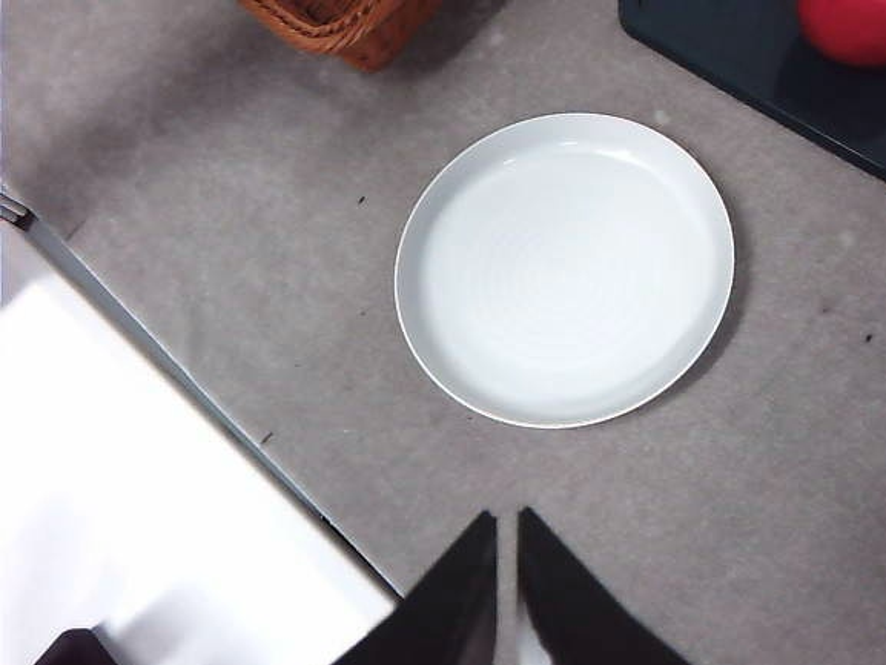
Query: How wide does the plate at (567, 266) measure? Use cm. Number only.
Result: 18.7
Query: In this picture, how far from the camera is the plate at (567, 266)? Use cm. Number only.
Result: 39.3
